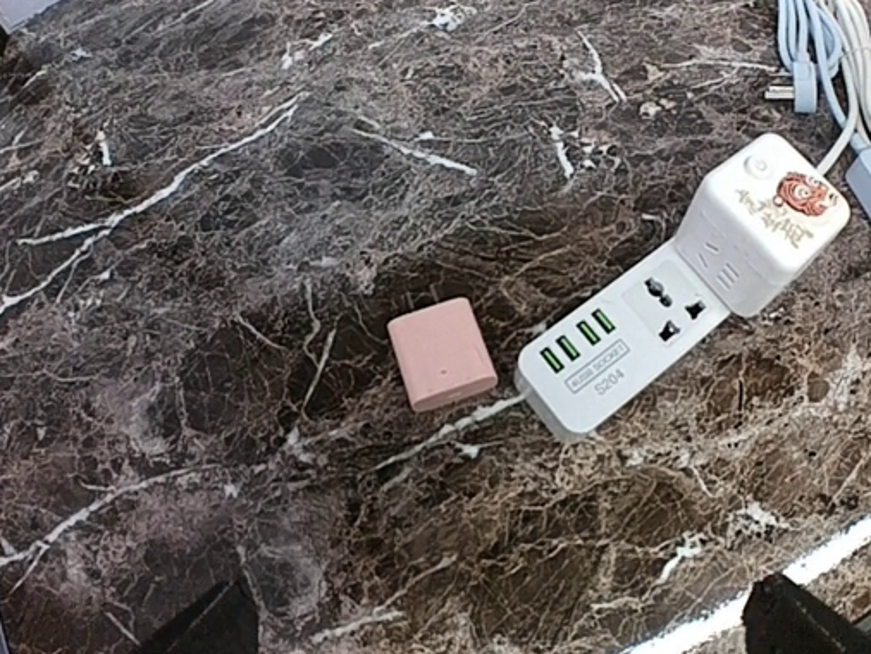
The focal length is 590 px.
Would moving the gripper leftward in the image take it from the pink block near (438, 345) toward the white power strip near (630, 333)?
No.
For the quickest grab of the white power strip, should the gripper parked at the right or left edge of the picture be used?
Right.
